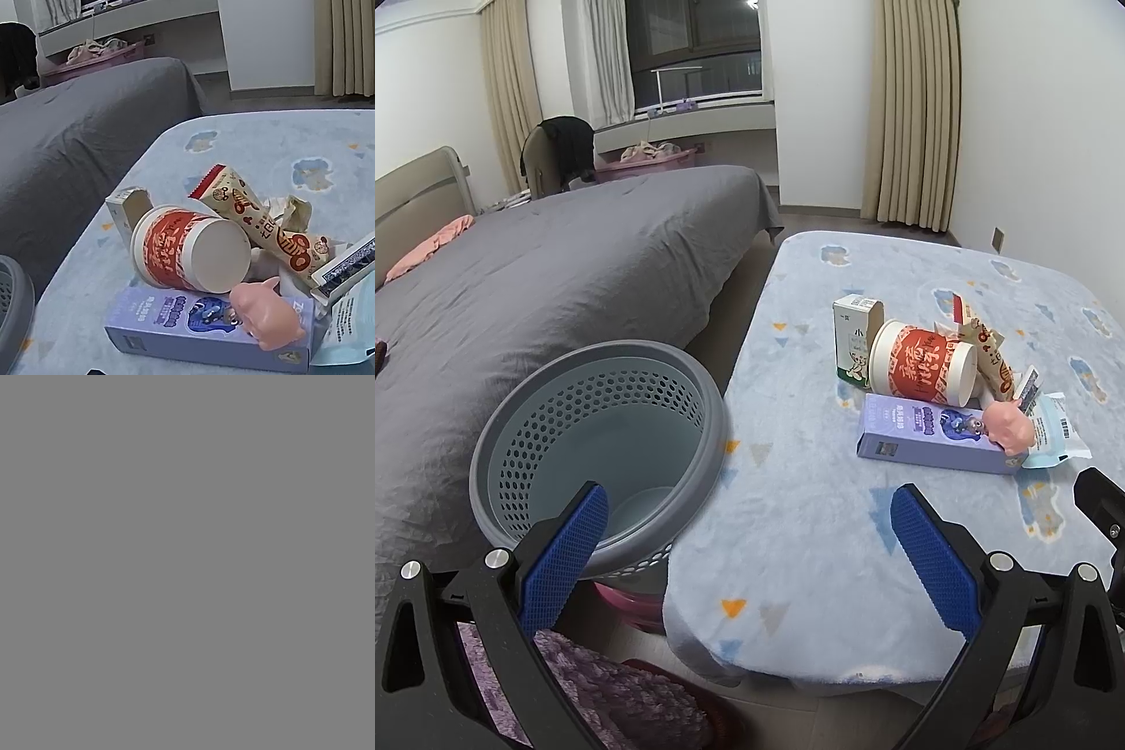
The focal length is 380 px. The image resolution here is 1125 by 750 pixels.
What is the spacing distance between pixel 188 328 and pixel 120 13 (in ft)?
8.54

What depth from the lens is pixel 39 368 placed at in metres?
0.28

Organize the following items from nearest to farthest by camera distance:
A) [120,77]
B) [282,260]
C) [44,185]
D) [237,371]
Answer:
[237,371] < [282,260] < [44,185] < [120,77]

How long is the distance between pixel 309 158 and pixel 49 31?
2752mm

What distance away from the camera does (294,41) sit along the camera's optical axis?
6.550ft

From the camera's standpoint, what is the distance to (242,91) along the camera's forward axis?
2.28m

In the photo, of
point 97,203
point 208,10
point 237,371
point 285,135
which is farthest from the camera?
point 208,10

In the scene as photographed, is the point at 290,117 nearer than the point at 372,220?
No

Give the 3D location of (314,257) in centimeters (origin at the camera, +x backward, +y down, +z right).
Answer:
(-26.6, 5.1, 9.5)

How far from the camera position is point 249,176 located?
1.559 feet

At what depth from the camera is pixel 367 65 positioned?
1784 millimetres

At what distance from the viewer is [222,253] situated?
26.2cm

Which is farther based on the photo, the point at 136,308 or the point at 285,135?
the point at 285,135

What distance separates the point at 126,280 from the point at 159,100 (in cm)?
91.4

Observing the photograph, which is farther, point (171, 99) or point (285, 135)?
point (171, 99)

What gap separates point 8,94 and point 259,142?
81.21 inches

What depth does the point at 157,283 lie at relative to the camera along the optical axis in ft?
0.98

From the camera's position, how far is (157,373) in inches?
9.97

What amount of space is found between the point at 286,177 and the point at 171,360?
27.8cm

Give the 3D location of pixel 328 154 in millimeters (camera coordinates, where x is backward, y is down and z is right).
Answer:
(-489, -50, 189)

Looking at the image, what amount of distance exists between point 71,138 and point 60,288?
1.771ft

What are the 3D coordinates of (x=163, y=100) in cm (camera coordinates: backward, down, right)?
(-122.2, -29.0, -8.5)

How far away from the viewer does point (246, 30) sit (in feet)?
6.77
